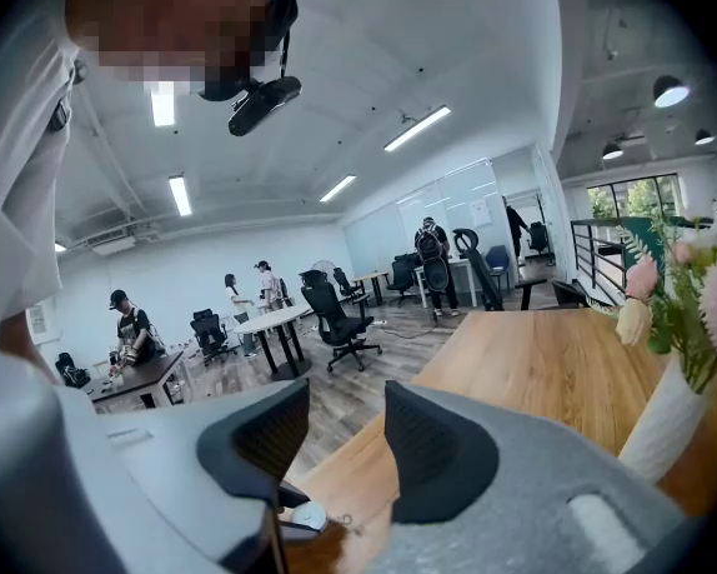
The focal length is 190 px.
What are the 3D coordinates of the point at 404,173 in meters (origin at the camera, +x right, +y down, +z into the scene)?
(1.054, -2.560, 3.873)

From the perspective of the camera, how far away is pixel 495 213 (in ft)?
9.27

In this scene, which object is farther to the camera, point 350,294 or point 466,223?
point 350,294

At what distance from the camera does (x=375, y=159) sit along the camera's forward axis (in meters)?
4.15

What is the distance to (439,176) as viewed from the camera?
11.016ft

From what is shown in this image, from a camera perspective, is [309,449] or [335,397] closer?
[309,449]

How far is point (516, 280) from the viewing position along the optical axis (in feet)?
9.34

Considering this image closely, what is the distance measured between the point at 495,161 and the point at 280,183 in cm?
483.9

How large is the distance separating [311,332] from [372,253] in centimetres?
271.9

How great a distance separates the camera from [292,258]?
4817mm

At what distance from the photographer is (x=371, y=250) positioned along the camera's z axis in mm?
5164

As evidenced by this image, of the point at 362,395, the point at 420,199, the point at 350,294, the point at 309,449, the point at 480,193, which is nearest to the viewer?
the point at 309,449

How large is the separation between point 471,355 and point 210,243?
5.00 m

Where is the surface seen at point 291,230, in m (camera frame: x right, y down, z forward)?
(-1.820, -1.554, 4.879)

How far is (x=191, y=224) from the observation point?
3173 mm

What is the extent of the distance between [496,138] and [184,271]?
6.63 metres

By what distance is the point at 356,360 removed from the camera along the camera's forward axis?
1.95m

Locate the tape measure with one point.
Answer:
(309, 518)
